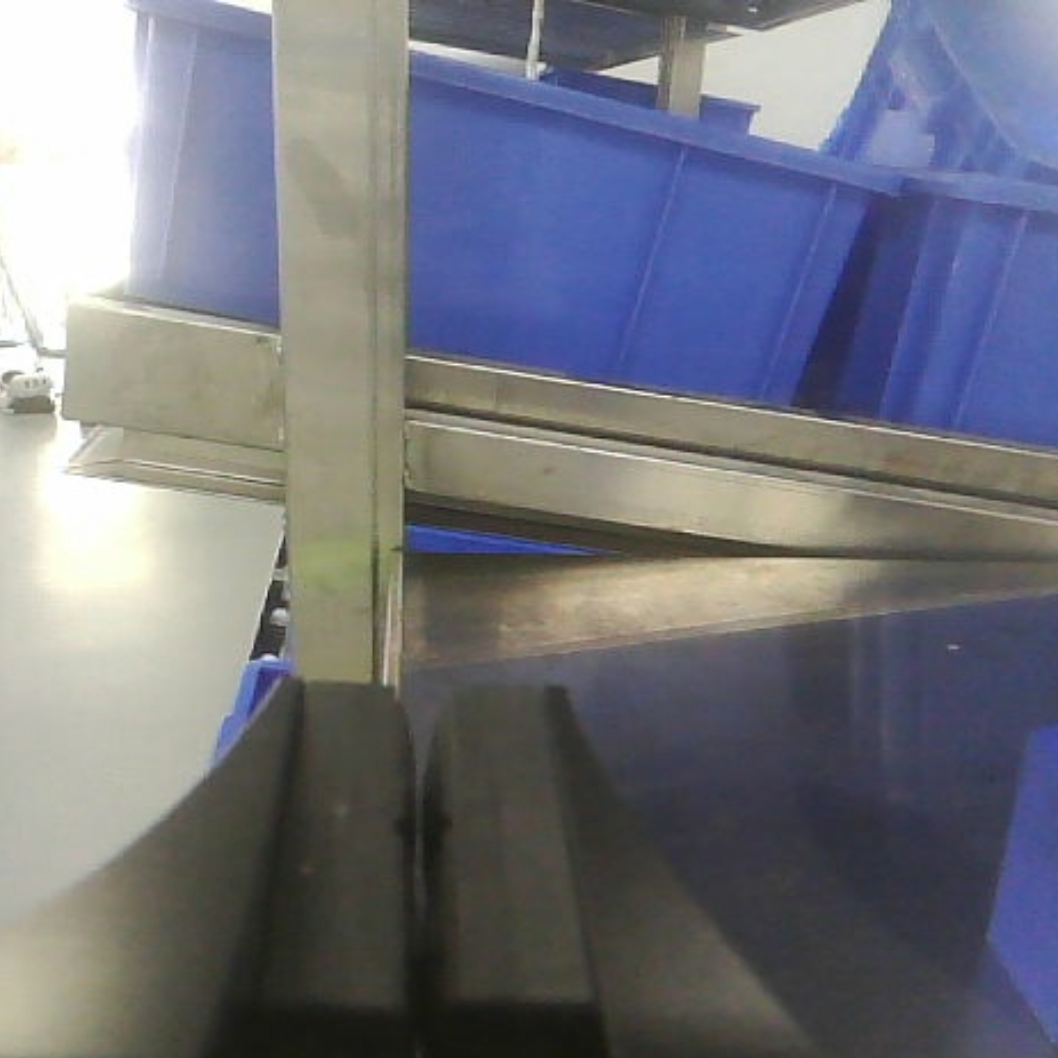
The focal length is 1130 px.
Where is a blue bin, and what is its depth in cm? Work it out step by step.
Location: (1002, 318)
Endpoints: (984, 434), (1025, 183)
Span in the image = sqrt((1025 - 984)**2 + (434 - 183)**2) = 254 px
True span ~ 14.5 cm
Distance from the camera = focal length * true span / span in the image = 1130 * 14.5 / 254 = 64.5 cm
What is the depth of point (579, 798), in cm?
9.3
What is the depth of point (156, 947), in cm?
7.1
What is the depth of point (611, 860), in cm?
8.6
